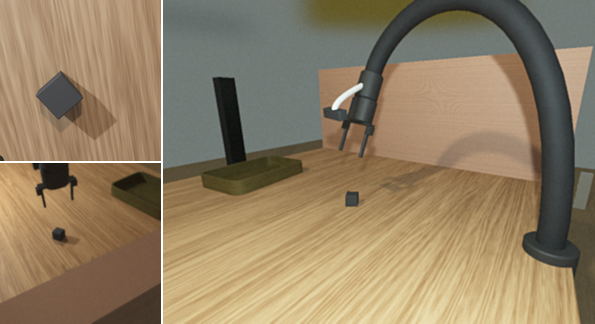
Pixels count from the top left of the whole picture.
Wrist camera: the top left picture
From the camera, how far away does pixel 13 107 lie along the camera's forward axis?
0.235 meters

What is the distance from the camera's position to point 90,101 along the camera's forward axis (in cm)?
24.2

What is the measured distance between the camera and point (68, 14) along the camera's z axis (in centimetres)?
22.8

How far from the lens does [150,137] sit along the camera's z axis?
25.5 cm

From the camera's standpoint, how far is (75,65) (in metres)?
0.235

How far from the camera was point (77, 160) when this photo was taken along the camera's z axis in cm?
25.0

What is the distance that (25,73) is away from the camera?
231 mm

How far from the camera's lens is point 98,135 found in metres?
0.249

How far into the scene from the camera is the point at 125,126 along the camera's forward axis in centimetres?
25.0
